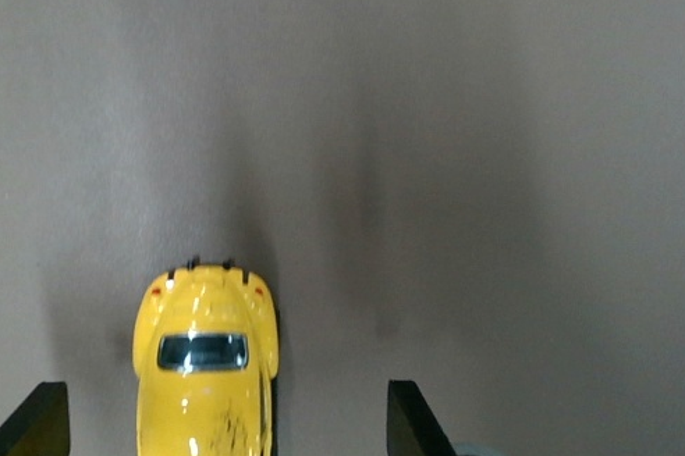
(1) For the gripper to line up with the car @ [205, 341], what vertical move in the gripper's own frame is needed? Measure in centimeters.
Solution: up by 2.0
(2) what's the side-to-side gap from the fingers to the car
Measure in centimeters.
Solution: left by 0.6
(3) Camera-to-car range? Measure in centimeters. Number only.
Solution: 15.3
